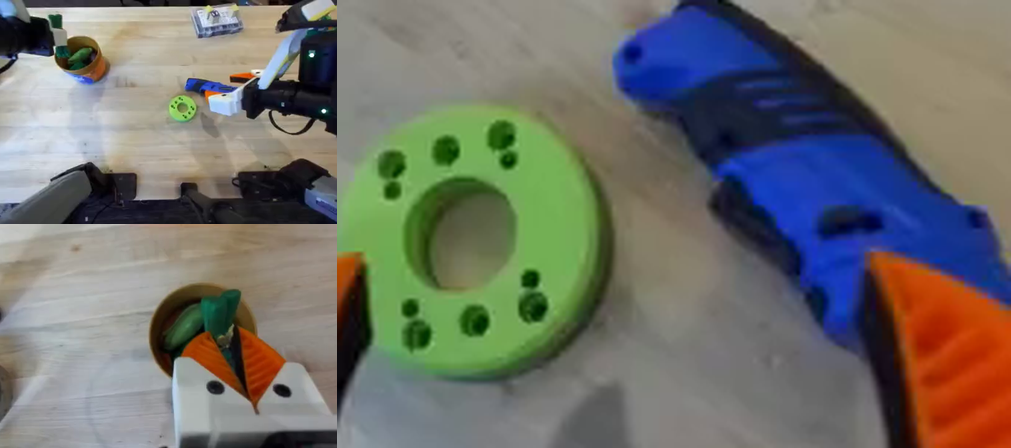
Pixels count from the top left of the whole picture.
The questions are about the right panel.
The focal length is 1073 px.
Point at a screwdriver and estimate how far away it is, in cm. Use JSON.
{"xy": [831, 194], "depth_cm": 27.5}
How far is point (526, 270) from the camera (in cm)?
32.3
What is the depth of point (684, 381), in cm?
32.6
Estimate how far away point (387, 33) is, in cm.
37.5
